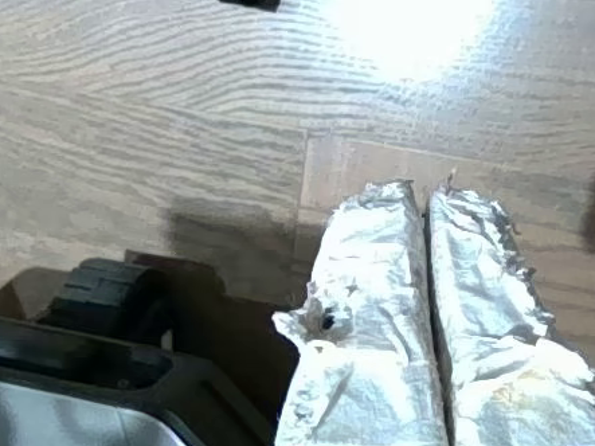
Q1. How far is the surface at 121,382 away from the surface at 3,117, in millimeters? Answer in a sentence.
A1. Going straight from the surface at 121,382 to the surface at 3,117 covers 319 mm.

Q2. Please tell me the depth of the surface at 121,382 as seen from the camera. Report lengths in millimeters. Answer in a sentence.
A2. The surface at 121,382 is at a depth of 536 mm.

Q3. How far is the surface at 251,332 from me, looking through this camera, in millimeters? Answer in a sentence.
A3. The depth of the surface at 251,332 is 749 mm.

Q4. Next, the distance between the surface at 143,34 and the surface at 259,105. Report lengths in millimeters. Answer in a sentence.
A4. The distance separating the surface at 143,34 and the surface at 259,105 is roughly 110 mm.

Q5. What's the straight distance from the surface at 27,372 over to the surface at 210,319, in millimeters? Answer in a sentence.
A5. The surface at 27,372 and the surface at 210,319 sit about 243 mm from each other.

